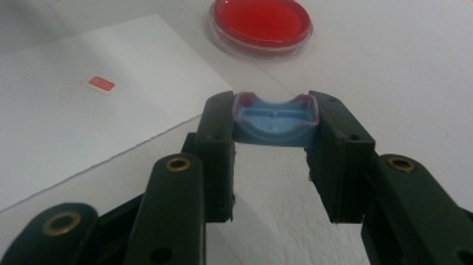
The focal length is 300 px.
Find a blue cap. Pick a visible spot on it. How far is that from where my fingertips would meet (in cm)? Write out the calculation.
Where the fingertips would meet: pixel (267, 117), depth ≈ 11.2 cm
Blue cap: pixel (272, 121), depth ≈ 8.0 cm
Ahead = object depth − fingertip depth = 8.0 − 11.2 = -3.2 cm
Right of the fingertips ≈ -0.1 cm
Down from the fingertips ≈ -0.1 cm
Straight-line distance = √(ahead² + right² + down²) = √((-3.2)² + (-0.1)² + (-0.1)²) = 3.2 cm
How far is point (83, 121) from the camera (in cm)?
15.8
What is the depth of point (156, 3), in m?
0.245
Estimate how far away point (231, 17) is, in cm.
22.2
